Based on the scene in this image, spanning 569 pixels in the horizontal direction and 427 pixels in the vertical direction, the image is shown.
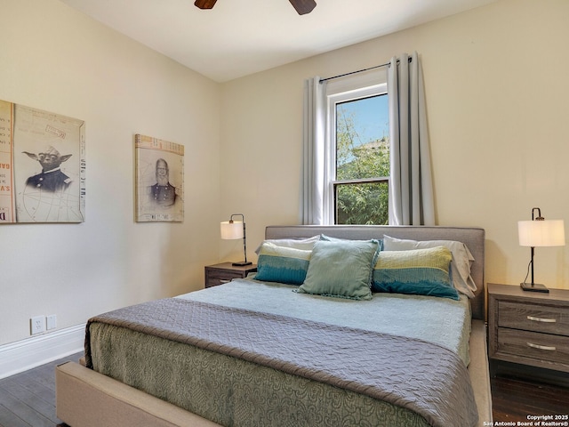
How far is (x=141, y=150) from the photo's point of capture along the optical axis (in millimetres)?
3188

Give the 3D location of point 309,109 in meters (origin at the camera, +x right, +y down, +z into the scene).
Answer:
(0.27, -1.10, 3.41)

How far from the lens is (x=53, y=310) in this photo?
255cm

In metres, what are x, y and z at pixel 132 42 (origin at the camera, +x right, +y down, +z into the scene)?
(-1.48, -1.66, 3.13)

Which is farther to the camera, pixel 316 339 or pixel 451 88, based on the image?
pixel 451 88

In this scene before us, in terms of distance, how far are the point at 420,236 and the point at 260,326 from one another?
1.77m

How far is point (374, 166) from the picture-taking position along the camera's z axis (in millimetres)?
3191

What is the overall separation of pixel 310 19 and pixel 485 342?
285 centimetres

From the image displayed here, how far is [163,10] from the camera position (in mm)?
2664

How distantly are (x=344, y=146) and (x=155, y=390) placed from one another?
2.75 meters

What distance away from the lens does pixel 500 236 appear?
258 cm

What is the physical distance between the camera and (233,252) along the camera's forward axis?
405 cm

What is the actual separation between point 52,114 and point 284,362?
265 cm

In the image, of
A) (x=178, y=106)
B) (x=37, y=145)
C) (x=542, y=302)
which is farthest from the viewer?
(x=178, y=106)

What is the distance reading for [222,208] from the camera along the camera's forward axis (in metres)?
4.15

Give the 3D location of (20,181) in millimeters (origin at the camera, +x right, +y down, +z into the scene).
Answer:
(-1913, -236, 2338)

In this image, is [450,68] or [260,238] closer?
[450,68]

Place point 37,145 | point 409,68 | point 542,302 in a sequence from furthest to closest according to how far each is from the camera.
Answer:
1. point 409,68
2. point 37,145
3. point 542,302

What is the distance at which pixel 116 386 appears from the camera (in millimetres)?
1452

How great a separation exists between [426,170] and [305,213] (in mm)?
1232

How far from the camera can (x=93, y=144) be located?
281 cm

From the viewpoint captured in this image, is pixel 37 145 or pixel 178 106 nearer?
pixel 37 145

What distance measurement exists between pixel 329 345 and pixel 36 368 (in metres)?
2.40
